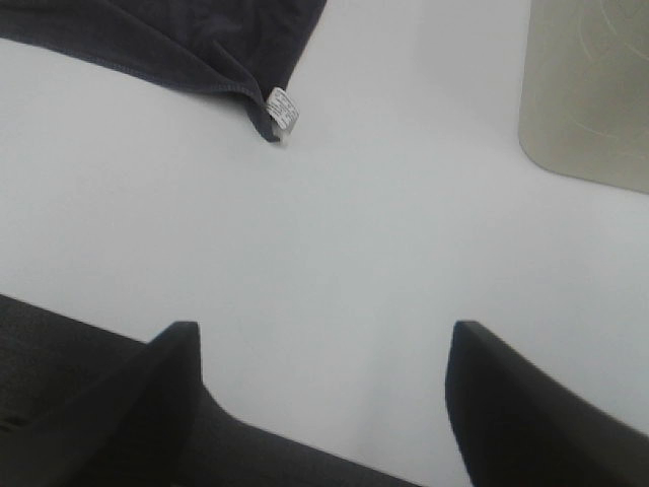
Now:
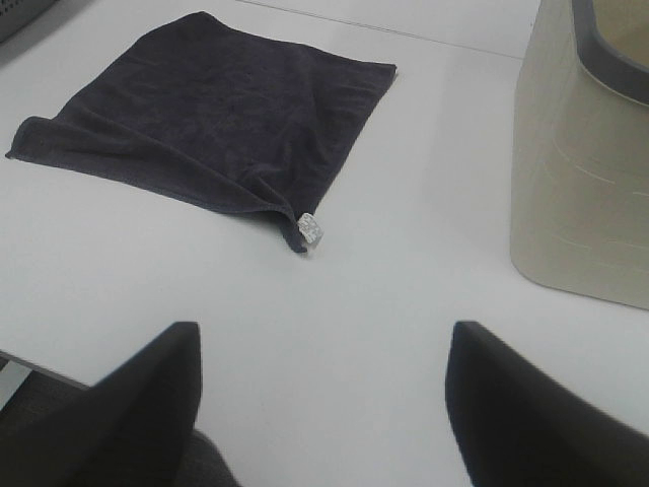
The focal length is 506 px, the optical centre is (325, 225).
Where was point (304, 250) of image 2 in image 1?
[277, 138]
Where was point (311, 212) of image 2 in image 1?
[283, 86]
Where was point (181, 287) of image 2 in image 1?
[133, 188]
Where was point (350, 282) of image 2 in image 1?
[331, 176]
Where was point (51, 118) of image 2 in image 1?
out of view
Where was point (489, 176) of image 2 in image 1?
[503, 25]
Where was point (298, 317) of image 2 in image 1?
[272, 221]
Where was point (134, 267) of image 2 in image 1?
[74, 164]
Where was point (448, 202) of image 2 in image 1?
[451, 65]
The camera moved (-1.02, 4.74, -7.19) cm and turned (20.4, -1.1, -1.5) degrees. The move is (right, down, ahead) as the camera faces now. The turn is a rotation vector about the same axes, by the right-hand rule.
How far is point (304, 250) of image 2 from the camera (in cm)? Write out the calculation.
Match in image 1: (277, 138)
Lens distortion: small
Without the rotation = (277, 138) rotated by (-20.4, 1.1, 1.5) degrees = (287, 319)
Shift in y = 319 - 250 = 69 px
Pixels from centre = 319 - 225 = 94 px
Depth = (focal length × move down - pixels from centre × move ahead) / shift = (506 × 4.74 - 94 × (-7.19)) / 69 = (2398.44 - (-675.86)) / 69 = 3074.3 / 69 = 44.6 cm
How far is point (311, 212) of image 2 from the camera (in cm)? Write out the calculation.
Match in image 1: (283, 86)
Lens distortion: small
Without the rotation = (283, 86) rotated by (-20.4, 1.1, 1.5) degrees = (295, 269)
Shift in y = 269 - 212 = 57 px
Pixels from centre = 269 - 225 = 44 px
Depth = (focal length × move down - pixels from centre × move ahead) / shift = (506 × 4.74 - 44 × (-7.19)) / 57 = (2398.44 - (-316.36)) / 57 = 2714.8 / 57 = 47.6 cm
